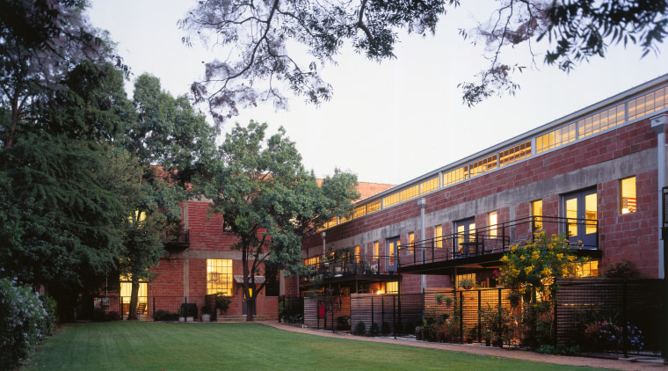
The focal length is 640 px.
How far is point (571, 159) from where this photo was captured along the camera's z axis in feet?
71.1

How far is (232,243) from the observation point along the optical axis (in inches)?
1763

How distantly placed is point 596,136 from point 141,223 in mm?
23461

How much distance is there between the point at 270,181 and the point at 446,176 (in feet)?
39.6

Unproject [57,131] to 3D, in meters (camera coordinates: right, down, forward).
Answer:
(-8.66, -1.69, 19.95)

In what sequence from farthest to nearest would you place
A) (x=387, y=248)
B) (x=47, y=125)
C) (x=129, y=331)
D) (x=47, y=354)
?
1. (x=387, y=248)
2. (x=129, y=331)
3. (x=47, y=125)
4. (x=47, y=354)

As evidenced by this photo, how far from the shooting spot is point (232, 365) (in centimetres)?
1408

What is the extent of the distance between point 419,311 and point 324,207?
10850 millimetres

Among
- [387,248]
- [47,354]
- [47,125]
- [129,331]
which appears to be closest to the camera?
[47,354]

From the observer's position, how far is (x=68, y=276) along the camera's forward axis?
945 inches

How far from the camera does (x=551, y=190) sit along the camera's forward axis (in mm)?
22484

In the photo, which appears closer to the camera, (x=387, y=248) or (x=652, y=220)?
(x=652, y=220)

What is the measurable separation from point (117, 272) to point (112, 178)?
815 cm

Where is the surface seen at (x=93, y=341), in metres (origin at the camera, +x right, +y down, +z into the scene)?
(-8.01, 5.20, 21.23)

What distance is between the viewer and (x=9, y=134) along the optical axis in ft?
67.6

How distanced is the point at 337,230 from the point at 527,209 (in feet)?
65.6

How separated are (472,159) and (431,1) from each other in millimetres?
17523

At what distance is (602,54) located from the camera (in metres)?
6.68

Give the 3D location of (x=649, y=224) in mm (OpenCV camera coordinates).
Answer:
(9133, 1134, 18469)

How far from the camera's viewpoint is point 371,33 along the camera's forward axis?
11086 mm

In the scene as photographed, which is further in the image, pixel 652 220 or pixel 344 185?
pixel 344 185

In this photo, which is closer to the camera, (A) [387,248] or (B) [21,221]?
(B) [21,221]

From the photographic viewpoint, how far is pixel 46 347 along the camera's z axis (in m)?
18.3
